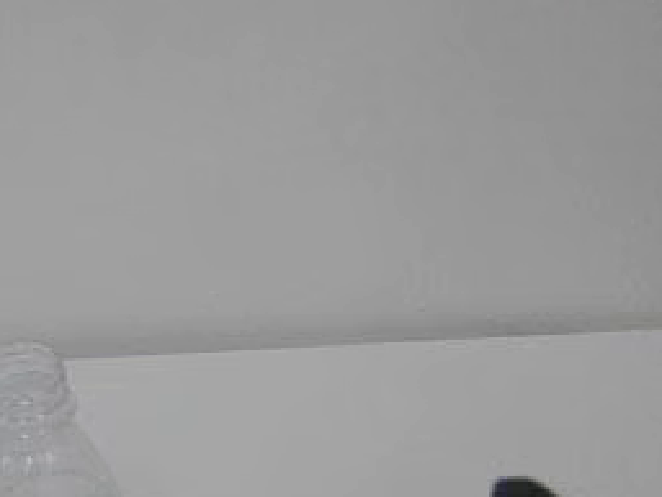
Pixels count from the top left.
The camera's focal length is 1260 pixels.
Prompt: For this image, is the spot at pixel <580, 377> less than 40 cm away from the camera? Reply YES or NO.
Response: NO.

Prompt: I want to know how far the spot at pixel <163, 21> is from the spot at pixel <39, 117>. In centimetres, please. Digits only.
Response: 8.6

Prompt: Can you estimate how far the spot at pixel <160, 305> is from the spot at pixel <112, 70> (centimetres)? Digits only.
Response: 14.7

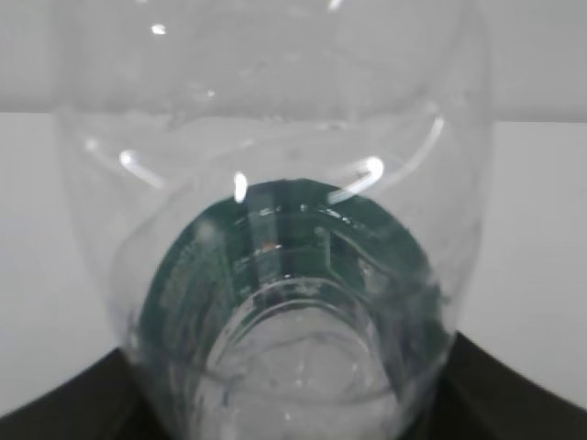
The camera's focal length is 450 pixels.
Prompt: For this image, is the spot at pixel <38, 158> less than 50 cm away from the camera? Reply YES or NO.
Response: YES.

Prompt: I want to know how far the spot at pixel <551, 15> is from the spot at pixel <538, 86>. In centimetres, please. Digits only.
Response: 5.8

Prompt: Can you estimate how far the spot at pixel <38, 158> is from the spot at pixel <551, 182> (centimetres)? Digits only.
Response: 38.4

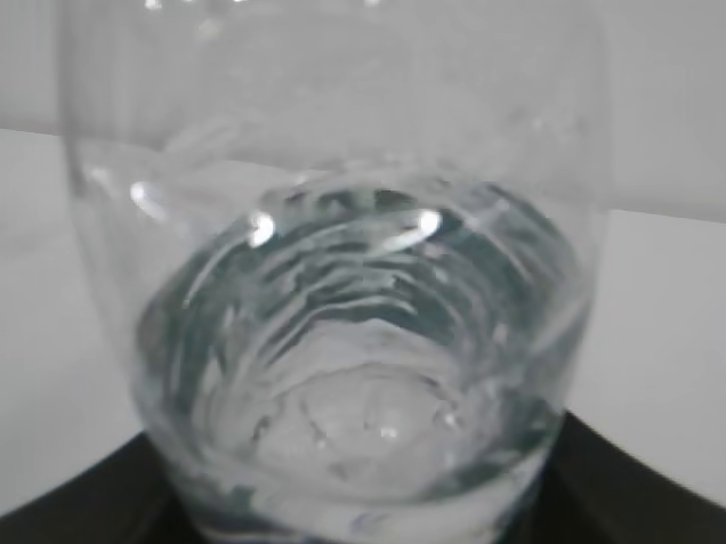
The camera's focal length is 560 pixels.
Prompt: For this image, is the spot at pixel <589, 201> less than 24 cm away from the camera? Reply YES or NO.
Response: NO.

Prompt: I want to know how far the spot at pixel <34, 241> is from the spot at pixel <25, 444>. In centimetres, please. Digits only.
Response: 24.8

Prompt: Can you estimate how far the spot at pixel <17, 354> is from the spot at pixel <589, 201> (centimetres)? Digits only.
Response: 43.7

